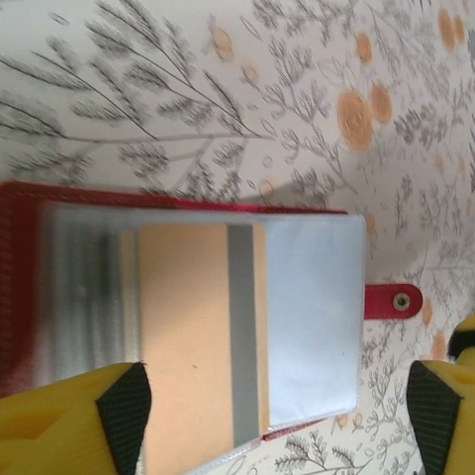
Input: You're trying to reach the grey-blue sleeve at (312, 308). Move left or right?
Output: The grey-blue sleeve at (312, 308)? right.
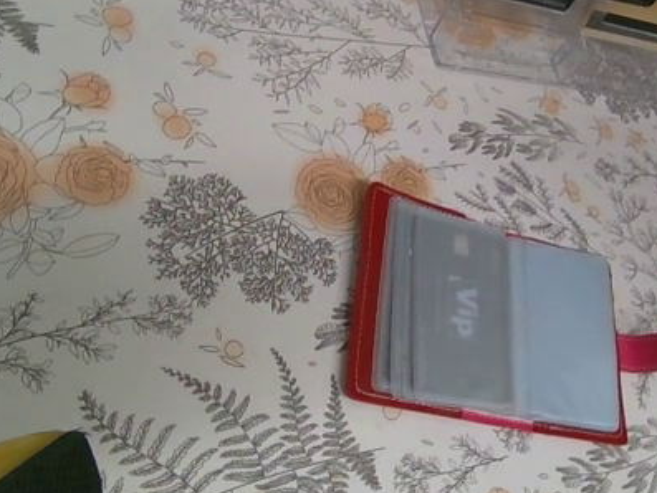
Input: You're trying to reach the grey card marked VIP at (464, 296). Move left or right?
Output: The grey card marked VIP at (464, 296)? right.
